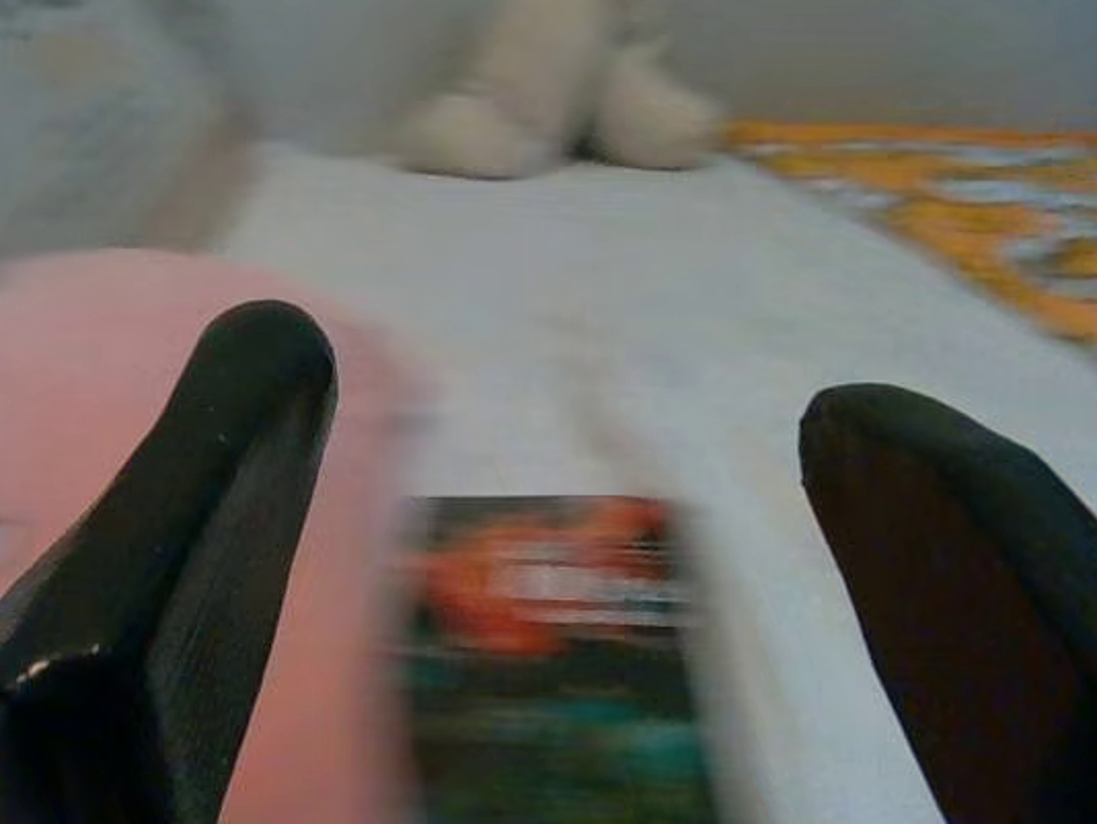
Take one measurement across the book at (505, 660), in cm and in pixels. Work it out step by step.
Physical size ≈ 12.7 cm
Edges: (401, 660), (685, 660)
Apparent size = 685 - 401 = 284 px
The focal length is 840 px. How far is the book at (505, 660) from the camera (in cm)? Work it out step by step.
Depth = focal length · physical size / apparent size = 840 · 12.7 / 284 = 37.6 cm
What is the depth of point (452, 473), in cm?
50.3
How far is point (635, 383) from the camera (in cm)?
62.3
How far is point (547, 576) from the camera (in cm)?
41.8
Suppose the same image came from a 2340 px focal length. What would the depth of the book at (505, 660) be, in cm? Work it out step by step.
Depth = focal length · physical size / apparent size = 2340 · 12.7 / 284 = 104.6 cm
